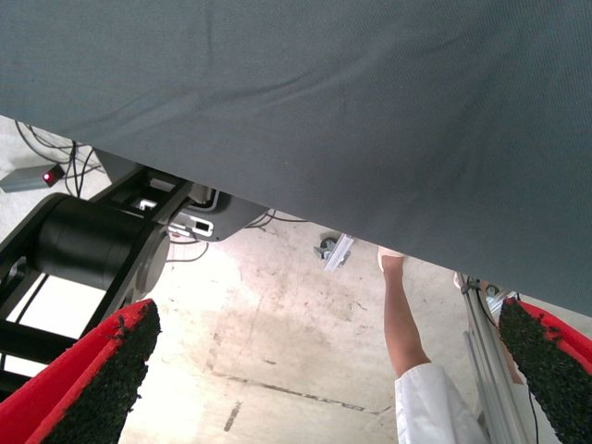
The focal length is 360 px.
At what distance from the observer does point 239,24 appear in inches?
6.97

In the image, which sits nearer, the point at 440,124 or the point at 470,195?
the point at 440,124

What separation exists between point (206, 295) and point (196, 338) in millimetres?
396

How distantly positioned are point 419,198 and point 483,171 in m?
0.040

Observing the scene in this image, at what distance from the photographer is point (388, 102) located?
0.195 metres

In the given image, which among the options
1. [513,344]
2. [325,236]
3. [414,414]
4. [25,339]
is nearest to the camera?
[513,344]

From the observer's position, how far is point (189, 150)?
22.6cm

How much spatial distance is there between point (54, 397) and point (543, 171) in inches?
9.79

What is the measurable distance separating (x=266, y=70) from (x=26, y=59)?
137 millimetres

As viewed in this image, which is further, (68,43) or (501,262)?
(501,262)

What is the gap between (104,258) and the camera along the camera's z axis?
1.607 ft

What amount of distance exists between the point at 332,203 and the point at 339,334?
172.4cm

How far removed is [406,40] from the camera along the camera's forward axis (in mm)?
174

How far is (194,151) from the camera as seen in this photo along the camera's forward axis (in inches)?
8.87

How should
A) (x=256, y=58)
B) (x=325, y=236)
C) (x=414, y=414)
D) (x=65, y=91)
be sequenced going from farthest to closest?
1. (x=325, y=236)
2. (x=414, y=414)
3. (x=65, y=91)
4. (x=256, y=58)

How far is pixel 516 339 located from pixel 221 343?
2.068 meters

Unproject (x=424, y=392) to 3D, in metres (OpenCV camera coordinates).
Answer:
(0.297, 0.389, 0.839)

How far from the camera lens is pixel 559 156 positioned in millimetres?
204

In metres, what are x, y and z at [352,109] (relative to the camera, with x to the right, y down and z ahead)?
(0.030, -0.067, 0.200)

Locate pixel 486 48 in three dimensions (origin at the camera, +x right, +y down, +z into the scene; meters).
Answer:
(0.092, -0.088, 0.173)

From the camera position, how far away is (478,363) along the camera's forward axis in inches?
38.05

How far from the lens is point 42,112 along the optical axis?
0.714 feet

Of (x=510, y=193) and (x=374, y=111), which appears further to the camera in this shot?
(x=510, y=193)
